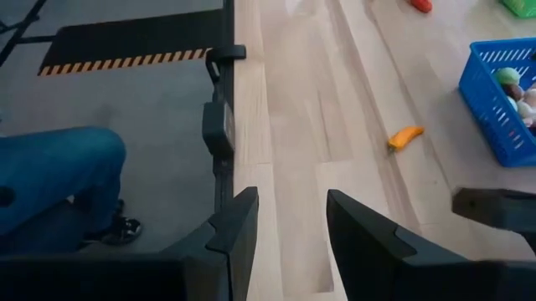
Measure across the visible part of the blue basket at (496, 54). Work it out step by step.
Actual size: about 14.1 cm
Edges: (497, 40), (497, 159)
Size in the image = 159 - 40 = 119 px
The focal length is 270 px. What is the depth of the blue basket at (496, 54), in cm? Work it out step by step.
Depth = focal length * actual size / size in the image = 270 * 14.1 / 119 = 32.0 cm
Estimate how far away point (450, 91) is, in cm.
35.3
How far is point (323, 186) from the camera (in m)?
0.29
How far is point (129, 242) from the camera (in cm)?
111.1
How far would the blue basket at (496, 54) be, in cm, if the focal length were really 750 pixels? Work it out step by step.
Depth = focal length * actual size / size in the image = 750 * 14.1 / 119 = 88.9 cm
